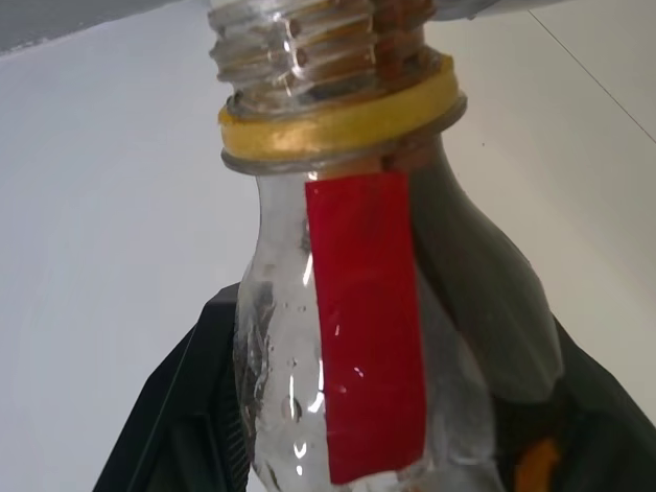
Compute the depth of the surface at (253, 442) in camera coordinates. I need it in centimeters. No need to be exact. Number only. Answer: 7
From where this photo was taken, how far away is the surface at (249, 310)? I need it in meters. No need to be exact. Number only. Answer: 0.07
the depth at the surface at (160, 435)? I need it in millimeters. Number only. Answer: 59
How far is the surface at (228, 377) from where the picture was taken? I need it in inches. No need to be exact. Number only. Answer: 3
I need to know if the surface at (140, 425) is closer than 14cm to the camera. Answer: yes
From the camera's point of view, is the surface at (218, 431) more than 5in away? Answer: no
